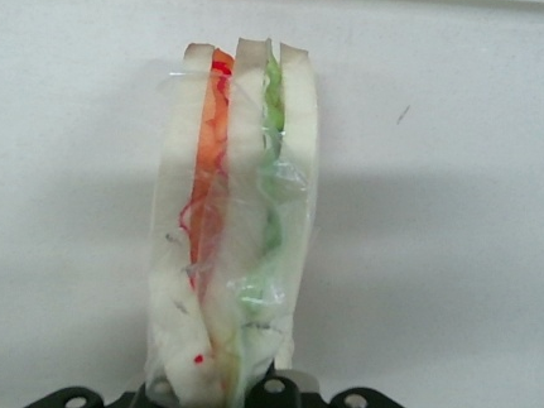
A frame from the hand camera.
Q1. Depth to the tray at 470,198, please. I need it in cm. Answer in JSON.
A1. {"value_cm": 23.8}

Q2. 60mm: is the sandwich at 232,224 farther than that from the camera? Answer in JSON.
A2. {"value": true}

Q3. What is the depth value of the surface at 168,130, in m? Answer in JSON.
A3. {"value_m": 0.141}

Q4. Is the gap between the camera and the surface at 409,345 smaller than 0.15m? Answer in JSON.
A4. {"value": false}

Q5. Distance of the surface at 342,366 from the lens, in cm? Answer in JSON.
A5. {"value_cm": 24.4}

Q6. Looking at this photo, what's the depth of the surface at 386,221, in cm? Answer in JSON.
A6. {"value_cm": 23.4}

